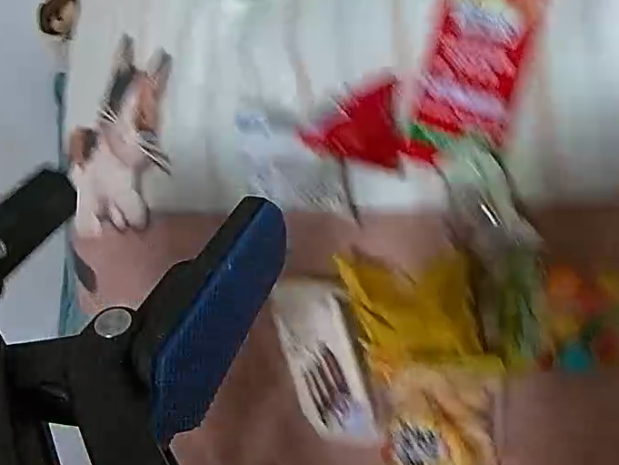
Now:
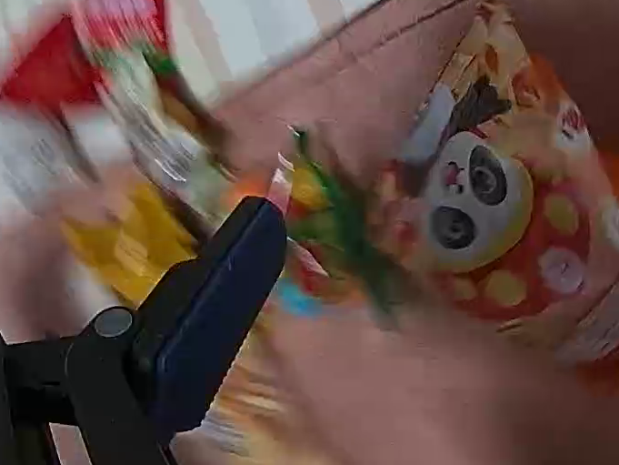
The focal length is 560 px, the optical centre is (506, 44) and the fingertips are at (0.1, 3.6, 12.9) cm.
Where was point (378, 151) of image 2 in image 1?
out of view
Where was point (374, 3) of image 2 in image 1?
out of view
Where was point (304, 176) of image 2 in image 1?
[616, 277]
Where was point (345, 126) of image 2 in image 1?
out of view
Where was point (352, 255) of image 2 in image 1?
out of view
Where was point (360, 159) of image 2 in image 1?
out of view
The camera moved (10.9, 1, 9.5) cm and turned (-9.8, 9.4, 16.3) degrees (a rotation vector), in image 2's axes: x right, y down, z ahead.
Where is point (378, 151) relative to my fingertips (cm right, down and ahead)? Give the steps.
Same point in image 1: out of view, so can't triangulate
Depth by eye ~ 18.1 cm
Right of the camera ~ -4.3 cm
Down from the camera ~ 3.6 cm
From the fingertips = (right, down, depth) - fingertips = (-4.3, 3.6, 18.1) - (0.1, 3.6, 12.9) = (-4.4, 0.0, 5.2) cm
Between the fingers? no
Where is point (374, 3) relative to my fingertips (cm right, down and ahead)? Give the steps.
Same point in image 1: out of view, so can't triangulate
Depth by eye ~ 17.3 cm
Right of the camera = (x - centre x) * depth / focal length = (374 - 506) * 17.3 / 560 = -4.1 cm
Down from the camera = (y - centre y) * depth / focal length = (3 - 44) * 17.3 / 560 = -1.3 cm
From the fingertips = (right, down, depth) - fingertips = (-4.1, -1.3, 17.3) - (0.1, 3.6, 12.9) = (-4.2, -4.9, 4.4) cm
Between the fingers? no
